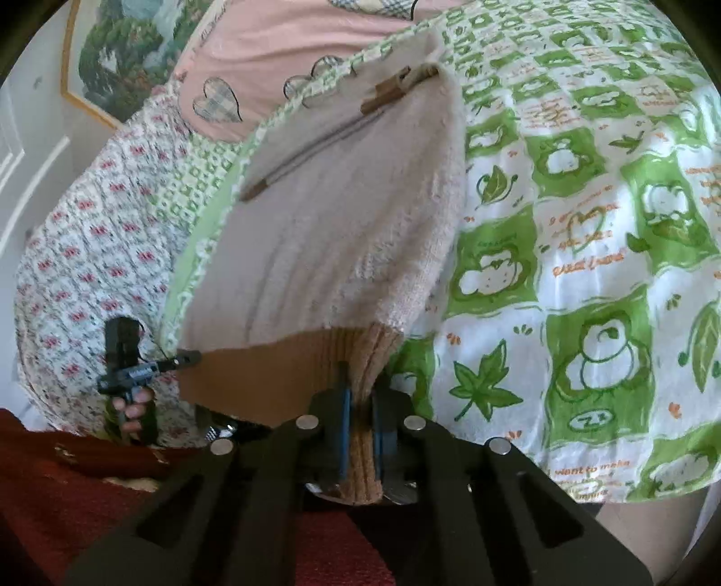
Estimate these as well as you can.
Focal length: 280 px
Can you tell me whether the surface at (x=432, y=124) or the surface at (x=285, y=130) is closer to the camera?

Of the surface at (x=285, y=130) and the surface at (x=432, y=124), the one nearer the lens is the surface at (x=432, y=124).

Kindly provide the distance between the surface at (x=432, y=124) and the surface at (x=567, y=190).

The surface at (x=567, y=190) lies at a distance from the surface at (x=432, y=124) of about 12.5 centimeters.

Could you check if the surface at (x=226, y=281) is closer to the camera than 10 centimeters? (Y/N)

N.

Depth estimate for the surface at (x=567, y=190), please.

The depth of the surface at (x=567, y=190) is 7.6 centimeters.

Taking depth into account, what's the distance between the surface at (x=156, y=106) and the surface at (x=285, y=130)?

In the real scene, the surface at (x=156, y=106) and the surface at (x=285, y=130) are separated by 78.3 centimeters, point to point.

